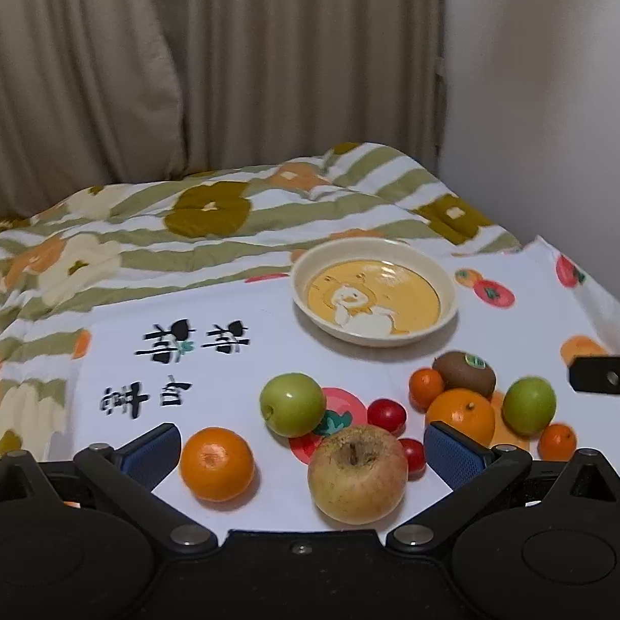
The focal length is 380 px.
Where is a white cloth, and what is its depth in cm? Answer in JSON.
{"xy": [257, 338], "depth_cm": 41.6}
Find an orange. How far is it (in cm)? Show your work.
Pixel: (217, 463)
Edge pixels: (196, 432), (238, 498)
Size in pixels = √((238 - 196)² + (498 - 432)²) = 78 px
True size ≈ 5.9 cm
Distance = focal length × true size / size in pixels = 380 × 5.9 / 78 = 28.7 cm
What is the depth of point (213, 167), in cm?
132.8
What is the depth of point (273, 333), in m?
0.42
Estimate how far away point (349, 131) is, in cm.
135.7
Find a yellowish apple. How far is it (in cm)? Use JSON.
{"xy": [357, 475], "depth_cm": 23.3}
